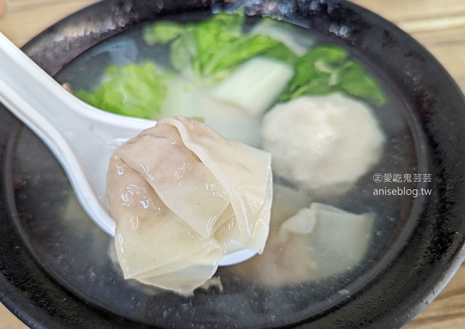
Between the green leafy vegetable at pixel [214, 43] and the wonton wrapper at pixel [187, 202], the one that comes first in depth is the wonton wrapper.
The actual distance between the wonton wrapper at pixel [187, 202] and the green leafy vegetable at pixel [214, 43] is close to 9 cm.
When the surface at [298, 272] and the surface at [397, 79] are compared by camera distance, the farther is the surface at [397, 79].
The estimated distance from the surface at [270, 117] to the surface at [195, 9] is 6 cm.
As far as I can tell, the surface at [195, 9] is 20 cm from the camera.
